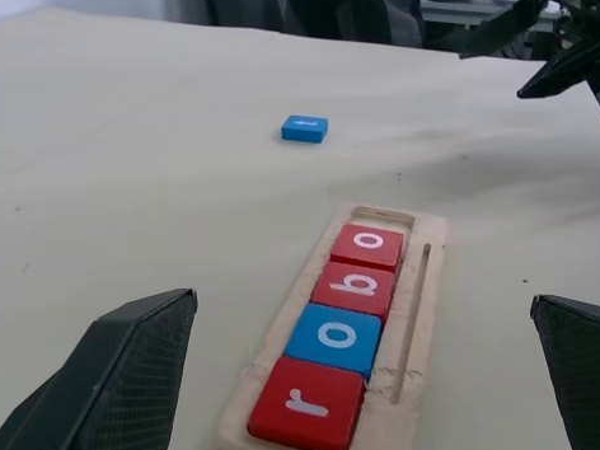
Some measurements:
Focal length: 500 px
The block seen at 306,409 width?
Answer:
about 3.3cm
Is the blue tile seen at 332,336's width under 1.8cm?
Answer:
nope
